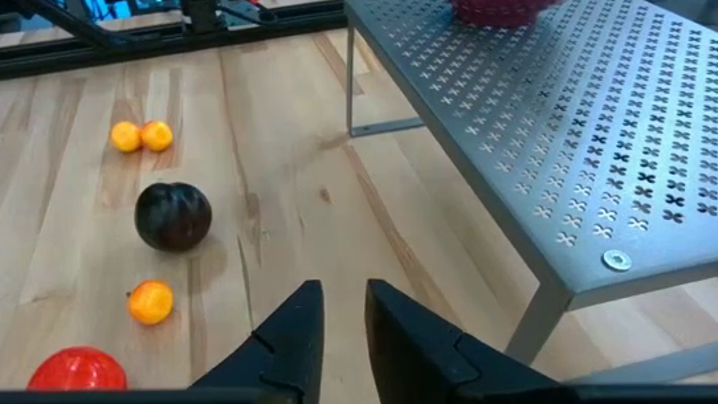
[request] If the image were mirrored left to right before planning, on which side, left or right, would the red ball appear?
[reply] right
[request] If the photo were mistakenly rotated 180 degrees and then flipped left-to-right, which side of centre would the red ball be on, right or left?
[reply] left
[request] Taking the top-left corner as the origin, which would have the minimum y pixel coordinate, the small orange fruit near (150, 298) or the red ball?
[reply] the small orange fruit
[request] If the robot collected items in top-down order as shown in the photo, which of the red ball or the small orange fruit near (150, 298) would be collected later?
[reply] the red ball
